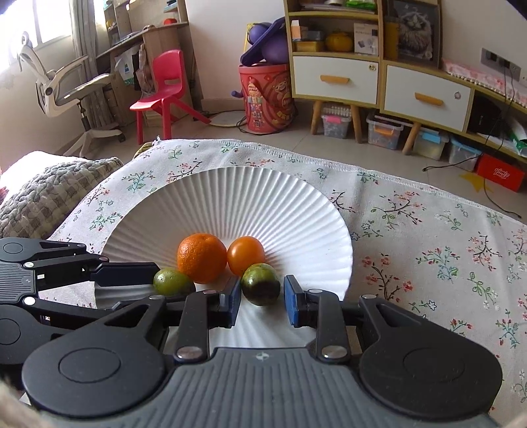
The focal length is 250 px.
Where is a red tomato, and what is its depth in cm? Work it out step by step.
Location: (246, 252)
Opposite edges: (228, 263), (261, 244)
Span in pixels = sqrt((261 - 228)**2 + (263 - 244)**2) = 38 px
Real span ~ 3.0 cm
Distance = focal length * real span / span in pixels = 250 * 3.0 / 38 = 19.7 cm
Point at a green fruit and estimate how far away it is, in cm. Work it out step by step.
Location: (260, 282)
Opposite edges: (261, 263), (261, 306)
Span in pixels = 306 - 263 = 43 px
Real span ~ 2.6 cm
Distance = focal length * real span / span in pixels = 250 * 2.6 / 43 = 15.1 cm
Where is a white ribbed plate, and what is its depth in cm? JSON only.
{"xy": [302, 233], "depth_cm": 20.2}
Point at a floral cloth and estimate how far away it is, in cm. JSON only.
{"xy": [445, 257], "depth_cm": 19.3}
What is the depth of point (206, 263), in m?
0.180
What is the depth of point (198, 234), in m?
0.193
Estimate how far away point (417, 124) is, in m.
0.800
